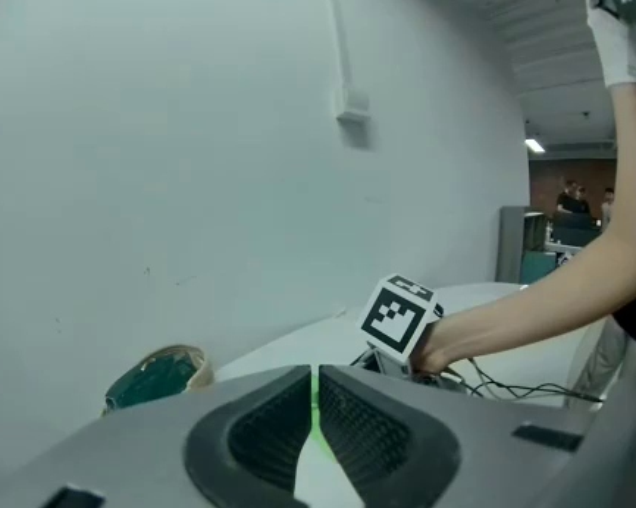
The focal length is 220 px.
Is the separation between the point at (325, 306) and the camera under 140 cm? yes
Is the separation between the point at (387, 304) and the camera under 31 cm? yes
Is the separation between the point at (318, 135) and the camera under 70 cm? yes
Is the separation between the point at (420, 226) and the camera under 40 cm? no
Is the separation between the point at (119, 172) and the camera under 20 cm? no
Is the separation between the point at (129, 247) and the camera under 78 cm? yes
